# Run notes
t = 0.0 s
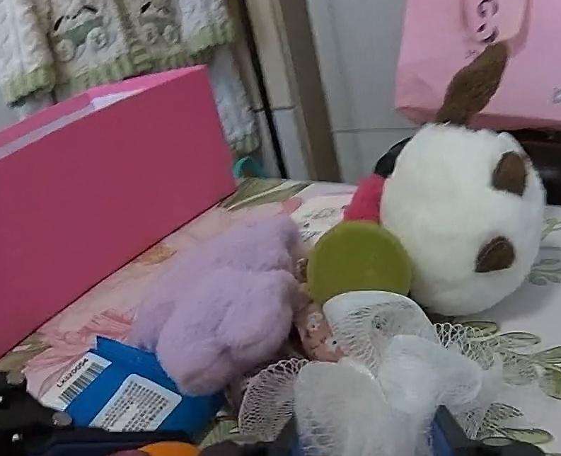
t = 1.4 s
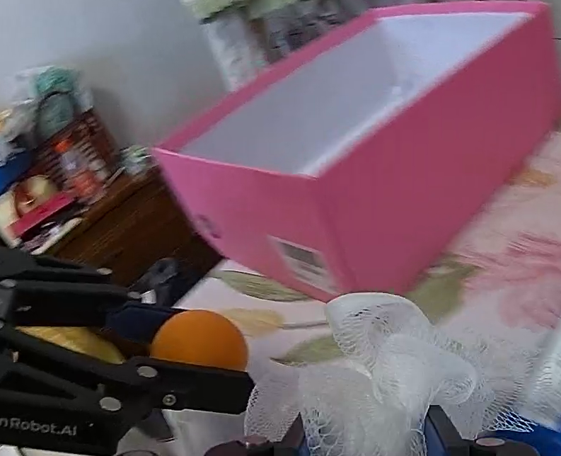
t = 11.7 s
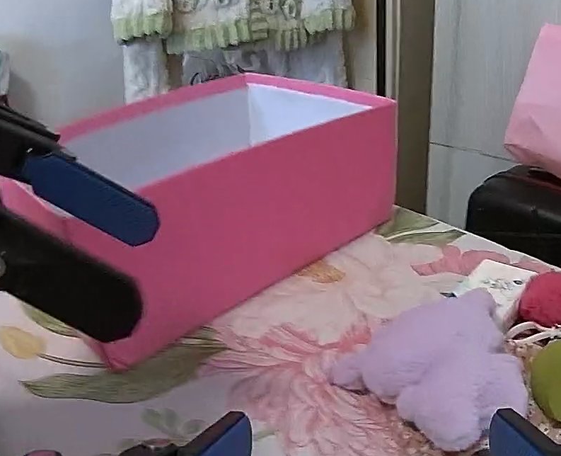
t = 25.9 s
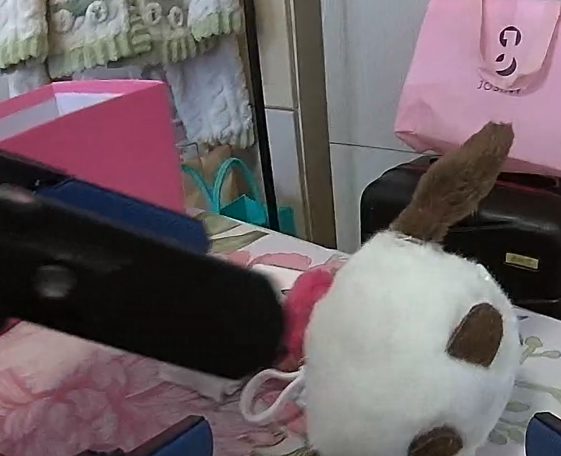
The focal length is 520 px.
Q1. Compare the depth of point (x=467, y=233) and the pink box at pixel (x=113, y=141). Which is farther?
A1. Point (x=467, y=233).

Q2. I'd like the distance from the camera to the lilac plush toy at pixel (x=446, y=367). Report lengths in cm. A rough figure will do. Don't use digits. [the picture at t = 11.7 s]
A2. Twenty-three centimetres.

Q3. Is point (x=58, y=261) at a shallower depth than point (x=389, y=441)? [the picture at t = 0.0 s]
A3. Nope.

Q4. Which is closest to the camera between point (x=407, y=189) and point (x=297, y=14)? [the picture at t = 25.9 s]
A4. Point (x=407, y=189).

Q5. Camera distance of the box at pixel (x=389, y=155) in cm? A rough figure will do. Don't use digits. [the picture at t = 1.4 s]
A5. Twenty-nine centimetres.

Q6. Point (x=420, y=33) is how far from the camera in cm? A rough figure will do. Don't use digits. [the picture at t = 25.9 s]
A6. Seventy-eight centimetres.

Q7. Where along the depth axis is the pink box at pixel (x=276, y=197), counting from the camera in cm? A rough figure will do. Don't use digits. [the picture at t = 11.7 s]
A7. Thirty-six centimetres.

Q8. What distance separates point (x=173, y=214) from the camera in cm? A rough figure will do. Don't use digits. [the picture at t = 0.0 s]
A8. Forty centimetres.

